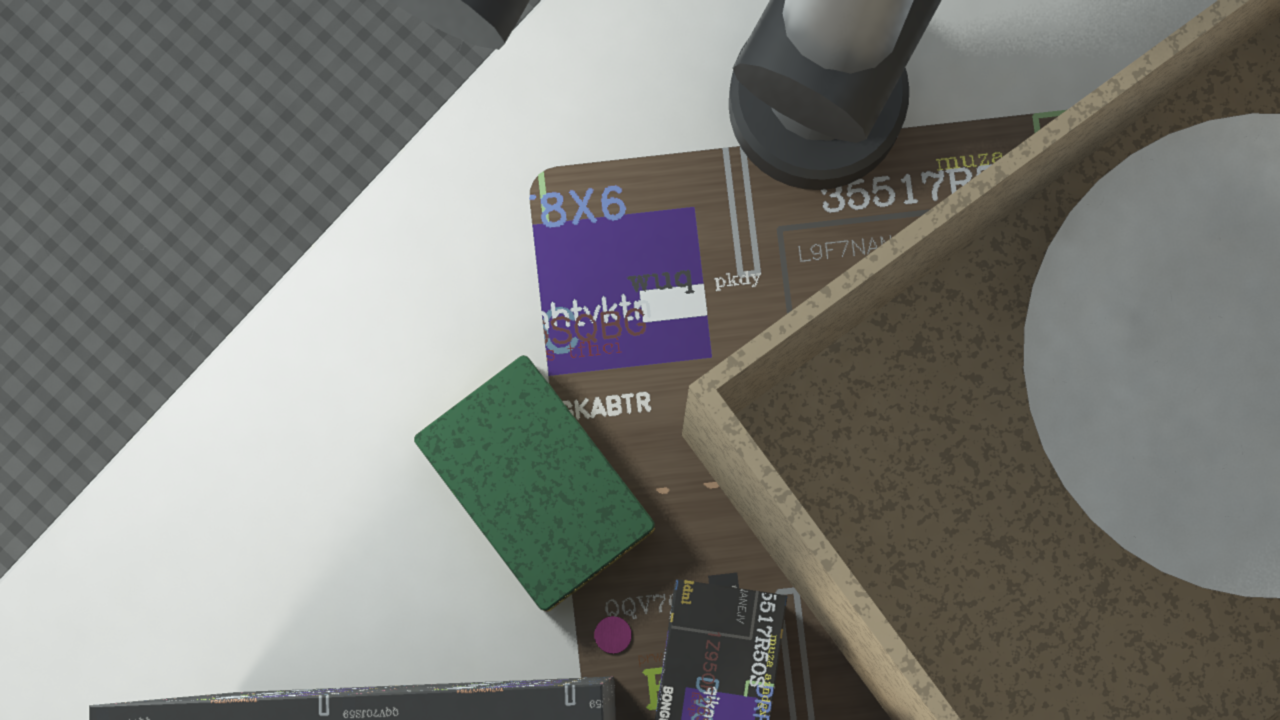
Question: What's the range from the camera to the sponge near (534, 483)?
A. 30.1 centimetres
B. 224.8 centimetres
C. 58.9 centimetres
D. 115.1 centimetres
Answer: D. 115.1 centimetres

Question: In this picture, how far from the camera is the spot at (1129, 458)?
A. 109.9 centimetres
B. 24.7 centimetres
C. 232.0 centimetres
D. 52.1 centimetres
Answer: A. 109.9 centimetres

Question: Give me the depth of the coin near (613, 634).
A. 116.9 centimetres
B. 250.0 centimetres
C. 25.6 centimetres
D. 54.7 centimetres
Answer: A. 116.9 centimetres

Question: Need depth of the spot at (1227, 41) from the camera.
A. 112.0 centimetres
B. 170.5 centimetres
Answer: A. 112.0 centimetres

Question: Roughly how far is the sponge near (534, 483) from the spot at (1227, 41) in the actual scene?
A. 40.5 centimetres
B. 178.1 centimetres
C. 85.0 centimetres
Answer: A. 40.5 centimetres

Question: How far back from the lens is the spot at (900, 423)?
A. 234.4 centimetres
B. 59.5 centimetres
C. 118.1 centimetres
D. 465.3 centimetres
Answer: C. 118.1 centimetres

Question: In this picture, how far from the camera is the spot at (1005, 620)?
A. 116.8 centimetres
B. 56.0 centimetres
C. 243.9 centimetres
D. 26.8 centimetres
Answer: A. 116.8 centimetres

